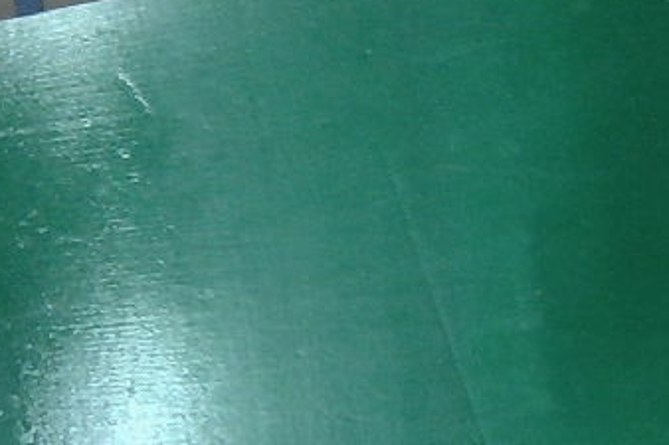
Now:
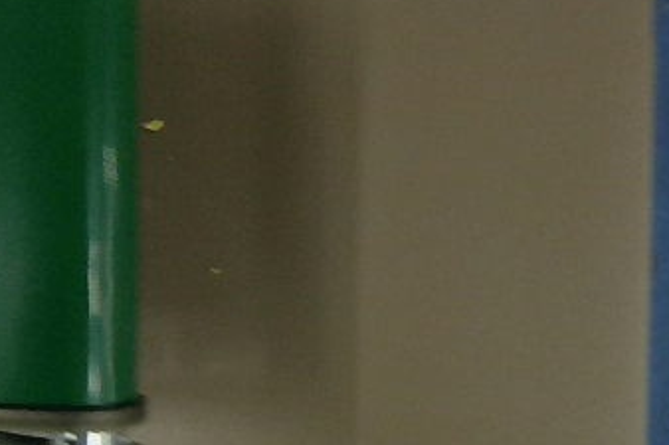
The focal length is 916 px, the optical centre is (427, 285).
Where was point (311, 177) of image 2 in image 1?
out of view
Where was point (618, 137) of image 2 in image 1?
out of view
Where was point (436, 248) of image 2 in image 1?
out of view
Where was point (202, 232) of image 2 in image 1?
out of view
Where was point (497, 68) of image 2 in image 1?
out of view
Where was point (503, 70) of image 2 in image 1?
out of view
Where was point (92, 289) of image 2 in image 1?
out of view
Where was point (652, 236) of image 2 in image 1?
out of view
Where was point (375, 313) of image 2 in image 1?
out of view
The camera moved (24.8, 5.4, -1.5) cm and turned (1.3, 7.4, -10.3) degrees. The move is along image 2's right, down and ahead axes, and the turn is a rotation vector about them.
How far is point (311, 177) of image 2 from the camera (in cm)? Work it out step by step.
Same point in image 1: out of view, so can't triangulate
Depth ≈ 28.0 cm
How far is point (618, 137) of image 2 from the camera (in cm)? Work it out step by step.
Same point in image 1: out of view, so can't triangulate
Depth ≈ 27.2 cm
